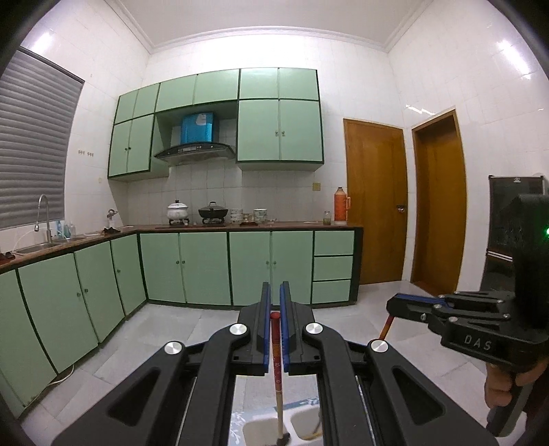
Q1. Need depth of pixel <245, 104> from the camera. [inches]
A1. 66.9 in

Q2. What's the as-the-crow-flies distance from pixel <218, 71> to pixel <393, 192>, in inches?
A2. 96.4 in

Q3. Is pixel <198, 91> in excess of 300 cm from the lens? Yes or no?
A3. no

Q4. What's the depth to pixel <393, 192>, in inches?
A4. 90.1 in

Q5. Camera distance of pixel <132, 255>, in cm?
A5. 164.8 cm

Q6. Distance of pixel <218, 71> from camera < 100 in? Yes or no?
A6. yes

